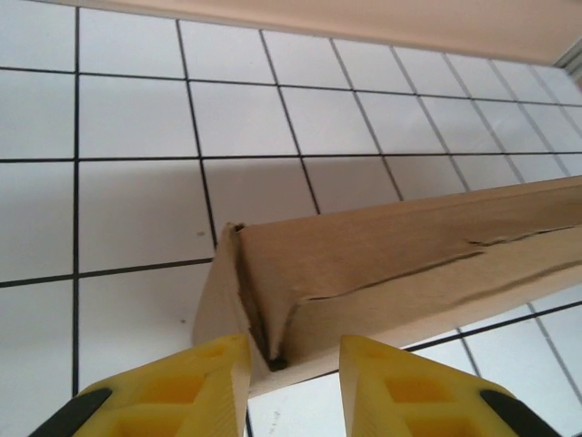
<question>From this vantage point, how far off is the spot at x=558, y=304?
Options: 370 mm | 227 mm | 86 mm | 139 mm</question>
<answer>370 mm</answer>
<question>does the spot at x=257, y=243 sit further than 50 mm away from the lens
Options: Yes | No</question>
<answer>Yes</answer>
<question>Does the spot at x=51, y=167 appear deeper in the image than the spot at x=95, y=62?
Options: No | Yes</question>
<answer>No</answer>
